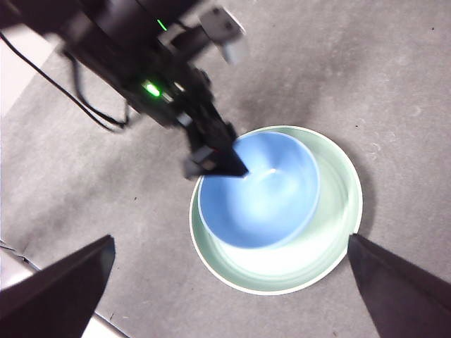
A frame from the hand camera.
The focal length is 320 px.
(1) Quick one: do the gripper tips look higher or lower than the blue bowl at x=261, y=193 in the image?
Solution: The gripper tips are lower in the image.
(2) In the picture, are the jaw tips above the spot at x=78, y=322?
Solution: Yes.
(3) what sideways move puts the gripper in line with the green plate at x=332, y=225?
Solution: I'd say 10.8 cm right.
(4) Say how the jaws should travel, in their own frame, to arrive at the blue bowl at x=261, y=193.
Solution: It's 3.6 cm right, 9.8 cm down and 24.7 cm forward in the gripper's frame.
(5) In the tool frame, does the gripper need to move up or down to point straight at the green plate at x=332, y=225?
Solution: The gripper should go down.
